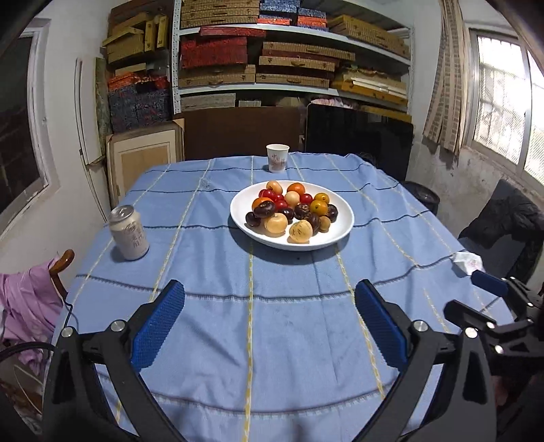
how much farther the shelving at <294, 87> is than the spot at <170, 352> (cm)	103.7
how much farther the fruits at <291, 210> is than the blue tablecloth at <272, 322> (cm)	16.1
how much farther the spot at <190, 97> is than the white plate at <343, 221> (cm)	78.6
